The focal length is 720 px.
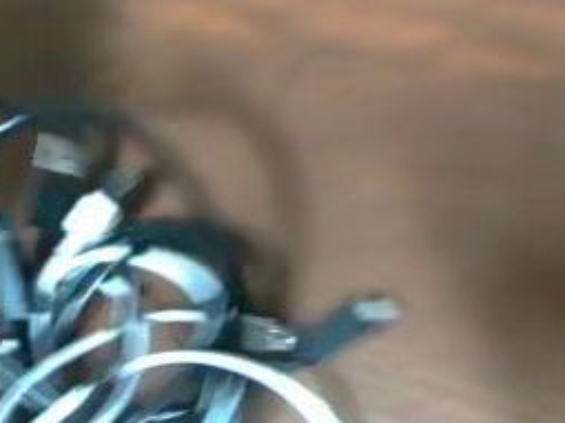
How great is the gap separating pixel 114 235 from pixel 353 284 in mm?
80

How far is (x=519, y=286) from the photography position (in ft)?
0.651

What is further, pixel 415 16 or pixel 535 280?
pixel 415 16

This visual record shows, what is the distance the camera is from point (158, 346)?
22.8 cm

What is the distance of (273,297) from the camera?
22.5 cm

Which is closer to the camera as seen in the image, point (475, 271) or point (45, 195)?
point (475, 271)

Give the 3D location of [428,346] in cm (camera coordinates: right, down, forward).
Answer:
(4.1, 3.8, 20.3)

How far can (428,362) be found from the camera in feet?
0.661

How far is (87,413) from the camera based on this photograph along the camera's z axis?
21.9cm

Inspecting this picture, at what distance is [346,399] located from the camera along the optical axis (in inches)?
8.14

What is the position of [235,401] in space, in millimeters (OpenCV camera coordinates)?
(-14, 56, 210)

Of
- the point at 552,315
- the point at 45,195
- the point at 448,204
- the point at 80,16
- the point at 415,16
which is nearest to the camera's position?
the point at 552,315

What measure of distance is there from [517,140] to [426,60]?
40 mm

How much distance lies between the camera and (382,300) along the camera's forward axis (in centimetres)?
21.2

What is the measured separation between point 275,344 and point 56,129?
0.423ft

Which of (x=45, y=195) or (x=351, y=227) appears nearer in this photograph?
(x=351, y=227)

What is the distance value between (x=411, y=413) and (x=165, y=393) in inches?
2.88

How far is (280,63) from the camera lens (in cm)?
25.1

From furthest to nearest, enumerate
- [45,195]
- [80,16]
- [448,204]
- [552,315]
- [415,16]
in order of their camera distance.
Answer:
[80,16] → [45,195] → [415,16] → [448,204] → [552,315]

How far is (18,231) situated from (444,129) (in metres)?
0.161

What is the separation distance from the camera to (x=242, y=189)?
0.241m

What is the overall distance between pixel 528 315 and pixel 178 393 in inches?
4.06

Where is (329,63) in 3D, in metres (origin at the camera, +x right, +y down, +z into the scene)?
(0.016, -0.050, 0.243)
